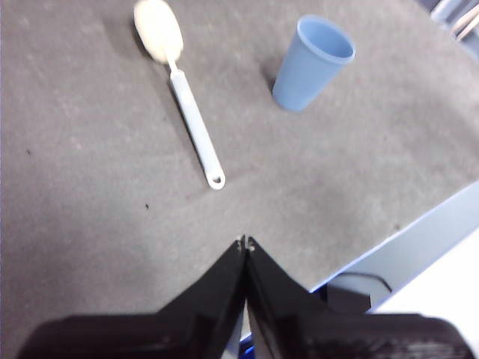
(1) From the fingertips, how would one move along the gripper's axes to arrive at the cup?
Solution: 2.9 in right, 2.6 in up and 13.3 in forward.
